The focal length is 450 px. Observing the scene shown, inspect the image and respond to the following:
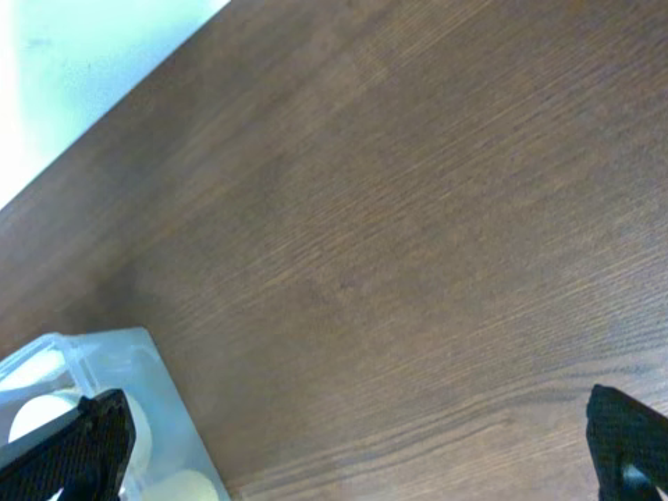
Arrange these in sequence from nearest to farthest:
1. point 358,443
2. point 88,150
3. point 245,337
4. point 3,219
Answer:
1. point 358,443
2. point 245,337
3. point 88,150
4. point 3,219

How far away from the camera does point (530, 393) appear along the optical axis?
12.49 inches

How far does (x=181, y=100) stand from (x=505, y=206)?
31.2 cm

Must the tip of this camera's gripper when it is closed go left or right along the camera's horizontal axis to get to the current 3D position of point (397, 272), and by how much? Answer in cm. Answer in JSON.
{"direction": "right", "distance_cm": 4.7}

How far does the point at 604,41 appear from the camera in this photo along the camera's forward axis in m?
0.29

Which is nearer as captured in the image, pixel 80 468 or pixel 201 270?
pixel 80 468

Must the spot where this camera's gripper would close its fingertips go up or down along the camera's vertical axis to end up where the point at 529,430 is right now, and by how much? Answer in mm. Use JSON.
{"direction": "down", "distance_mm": 95}

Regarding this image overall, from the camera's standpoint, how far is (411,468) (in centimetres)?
35.3

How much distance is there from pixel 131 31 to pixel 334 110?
196 mm

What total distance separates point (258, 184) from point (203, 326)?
5.64 inches

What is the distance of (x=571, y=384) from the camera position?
0.31 m

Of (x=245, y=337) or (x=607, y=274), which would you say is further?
(x=245, y=337)

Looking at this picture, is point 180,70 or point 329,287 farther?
point 180,70

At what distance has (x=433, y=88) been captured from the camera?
1.115 feet

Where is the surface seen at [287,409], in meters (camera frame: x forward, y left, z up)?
(0.395, 0.040, -0.139)

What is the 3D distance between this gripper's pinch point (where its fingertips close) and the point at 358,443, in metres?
0.30

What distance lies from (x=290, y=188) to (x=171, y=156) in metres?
0.13

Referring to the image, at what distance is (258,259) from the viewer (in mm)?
404

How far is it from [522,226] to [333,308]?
161mm

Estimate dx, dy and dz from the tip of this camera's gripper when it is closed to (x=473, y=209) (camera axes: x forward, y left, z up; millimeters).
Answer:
(236, -100, 65)

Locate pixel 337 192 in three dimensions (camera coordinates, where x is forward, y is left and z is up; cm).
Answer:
(37.3, -0.3, 4.8)

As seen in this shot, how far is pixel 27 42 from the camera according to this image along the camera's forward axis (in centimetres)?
36.8

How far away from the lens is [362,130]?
0.36m

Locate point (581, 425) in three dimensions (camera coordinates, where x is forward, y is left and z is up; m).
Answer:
(0.305, -0.171, -0.121)

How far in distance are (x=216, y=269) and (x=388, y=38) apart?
0.25 meters

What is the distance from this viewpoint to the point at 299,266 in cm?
38.7

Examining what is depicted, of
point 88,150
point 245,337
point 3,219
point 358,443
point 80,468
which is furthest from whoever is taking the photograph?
point 3,219
